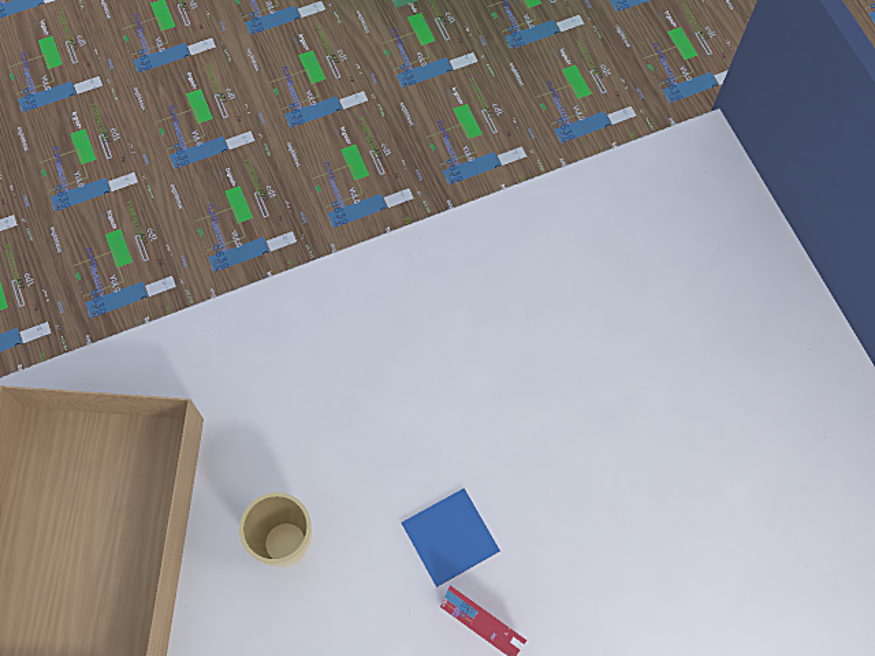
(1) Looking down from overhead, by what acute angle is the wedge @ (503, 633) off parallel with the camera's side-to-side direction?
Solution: 35 deg.
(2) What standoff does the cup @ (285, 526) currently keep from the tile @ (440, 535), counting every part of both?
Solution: 3.8 inches.
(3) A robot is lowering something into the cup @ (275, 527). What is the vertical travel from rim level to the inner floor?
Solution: 3.1 inches.
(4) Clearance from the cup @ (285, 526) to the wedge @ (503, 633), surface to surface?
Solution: 5.7 inches.
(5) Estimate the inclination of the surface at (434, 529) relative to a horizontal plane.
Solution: 0 deg.
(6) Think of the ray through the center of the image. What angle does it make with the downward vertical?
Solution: 22 deg.
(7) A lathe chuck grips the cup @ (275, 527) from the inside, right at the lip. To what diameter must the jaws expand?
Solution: 2.4 inches.
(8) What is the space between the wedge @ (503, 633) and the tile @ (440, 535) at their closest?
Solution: 0.4 inches.
